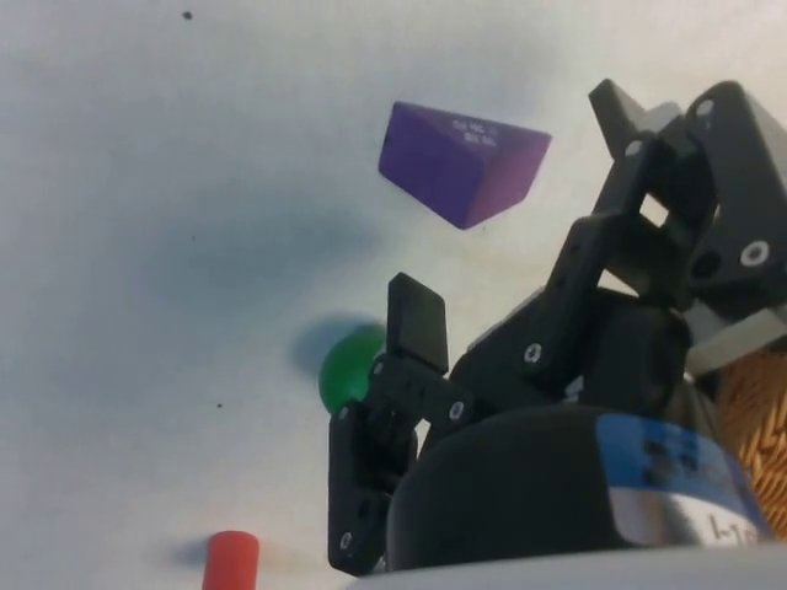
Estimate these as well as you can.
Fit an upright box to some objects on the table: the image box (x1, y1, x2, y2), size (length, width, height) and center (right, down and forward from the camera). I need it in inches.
1. purple triangular block: [379, 102, 551, 229], [2.2, 1.1, 1.2], [1.0, -1.7, 10.3] in

